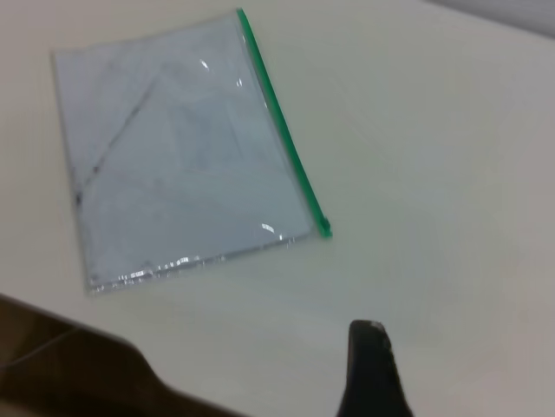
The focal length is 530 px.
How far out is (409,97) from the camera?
0.64 m

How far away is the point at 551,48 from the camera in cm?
70.4

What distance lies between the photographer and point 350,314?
0.49 m

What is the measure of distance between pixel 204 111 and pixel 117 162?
11.3cm

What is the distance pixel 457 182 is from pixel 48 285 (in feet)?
1.40

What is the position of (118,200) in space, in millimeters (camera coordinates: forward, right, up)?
(528, -154, 13)

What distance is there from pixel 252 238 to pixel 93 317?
162 mm

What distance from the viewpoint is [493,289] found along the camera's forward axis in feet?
1.69

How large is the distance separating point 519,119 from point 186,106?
1.291 ft

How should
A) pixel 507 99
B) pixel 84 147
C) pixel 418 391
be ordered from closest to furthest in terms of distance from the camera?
1. pixel 418 391
2. pixel 84 147
3. pixel 507 99

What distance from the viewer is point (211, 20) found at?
67.2 cm

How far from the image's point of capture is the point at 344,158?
58.0cm

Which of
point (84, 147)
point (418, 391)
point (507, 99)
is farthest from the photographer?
point (507, 99)

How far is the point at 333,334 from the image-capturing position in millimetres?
478

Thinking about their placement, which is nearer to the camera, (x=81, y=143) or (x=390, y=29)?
(x=81, y=143)

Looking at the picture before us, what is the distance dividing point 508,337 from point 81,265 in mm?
401

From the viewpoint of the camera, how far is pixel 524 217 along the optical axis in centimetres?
56.1

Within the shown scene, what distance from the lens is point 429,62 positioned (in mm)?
670

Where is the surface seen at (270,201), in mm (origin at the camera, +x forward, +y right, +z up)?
(543, -2, 12)

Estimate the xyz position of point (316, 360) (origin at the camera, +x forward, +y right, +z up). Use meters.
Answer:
(0.464, 0.038, -0.130)

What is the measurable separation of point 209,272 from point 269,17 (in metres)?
0.36

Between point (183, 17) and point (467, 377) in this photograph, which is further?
point (183, 17)

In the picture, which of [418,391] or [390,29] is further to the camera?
[390,29]
